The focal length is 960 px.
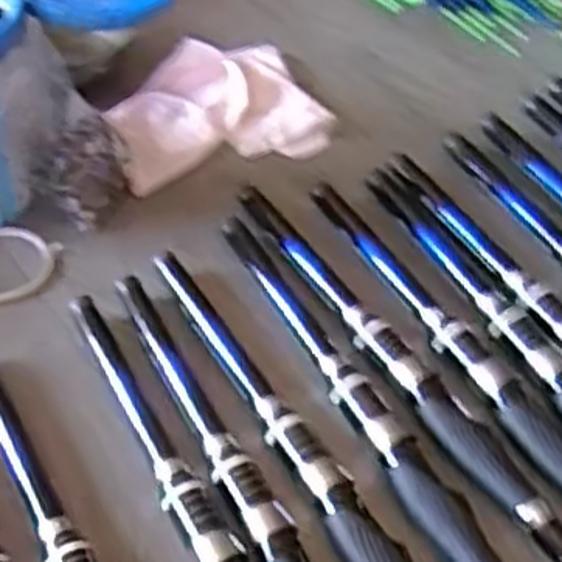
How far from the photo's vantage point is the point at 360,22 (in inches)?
40.82

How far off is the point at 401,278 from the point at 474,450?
15.3cm

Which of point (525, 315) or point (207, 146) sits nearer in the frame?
point (525, 315)

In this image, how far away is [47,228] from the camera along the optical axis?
2.489ft

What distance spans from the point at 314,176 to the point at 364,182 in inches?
1.75

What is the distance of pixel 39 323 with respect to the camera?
27.62 inches

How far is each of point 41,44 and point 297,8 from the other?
16.55 inches

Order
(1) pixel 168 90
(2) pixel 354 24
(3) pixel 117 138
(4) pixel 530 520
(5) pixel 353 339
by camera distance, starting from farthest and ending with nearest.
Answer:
(2) pixel 354 24 > (1) pixel 168 90 > (3) pixel 117 138 > (5) pixel 353 339 > (4) pixel 530 520

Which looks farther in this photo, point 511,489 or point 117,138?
point 117,138

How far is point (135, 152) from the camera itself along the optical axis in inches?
32.39

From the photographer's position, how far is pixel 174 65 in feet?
2.886

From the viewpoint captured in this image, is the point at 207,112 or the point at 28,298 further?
the point at 207,112

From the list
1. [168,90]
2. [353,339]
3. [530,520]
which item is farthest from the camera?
[168,90]

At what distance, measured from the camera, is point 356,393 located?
2.107ft

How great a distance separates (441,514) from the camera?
58.3 centimetres

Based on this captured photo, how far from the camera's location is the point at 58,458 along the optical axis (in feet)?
2.054

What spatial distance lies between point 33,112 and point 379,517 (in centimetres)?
39.4

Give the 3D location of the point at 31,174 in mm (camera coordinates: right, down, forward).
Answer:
(-199, -85, 751)

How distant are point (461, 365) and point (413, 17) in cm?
49.7

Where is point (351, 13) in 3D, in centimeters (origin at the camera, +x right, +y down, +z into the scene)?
(7.7, -29.2, 105.0)

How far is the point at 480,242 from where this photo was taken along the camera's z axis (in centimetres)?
76.7

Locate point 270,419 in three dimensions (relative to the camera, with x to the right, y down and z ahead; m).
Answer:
(-0.007, 0.088, 0.624)

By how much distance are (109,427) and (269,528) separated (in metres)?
0.136
